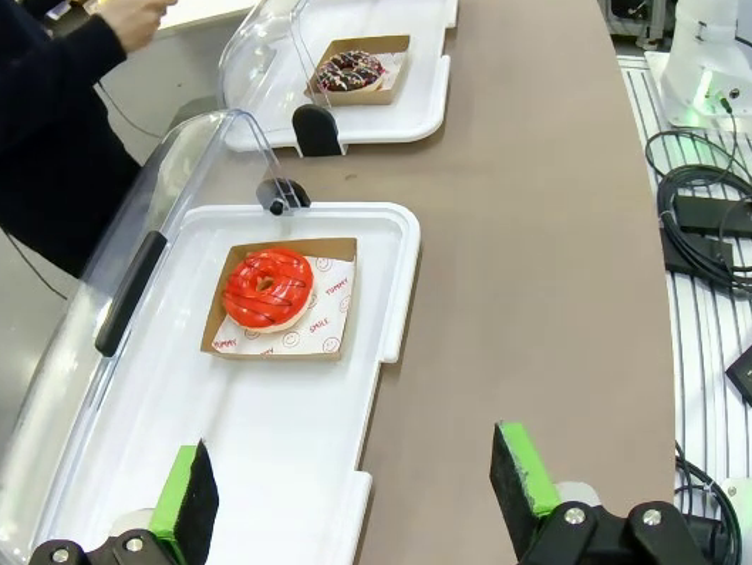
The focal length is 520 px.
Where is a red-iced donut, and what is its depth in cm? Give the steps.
Position in the image: (269, 288)
Edge pixels: (228, 276), (308, 302)
Apparent span = √((308 − 228)² + (302 − 276)²) = 84 px
True span ≈ 8.7 cm
Depth = focal length × true span / apparent span = 520 × 8.7 / 84 = 53.9 cm
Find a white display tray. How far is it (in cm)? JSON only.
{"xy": [280, 423], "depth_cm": 45.0}
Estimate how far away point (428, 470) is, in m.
0.401
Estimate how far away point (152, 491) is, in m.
0.438
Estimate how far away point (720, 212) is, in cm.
59.6
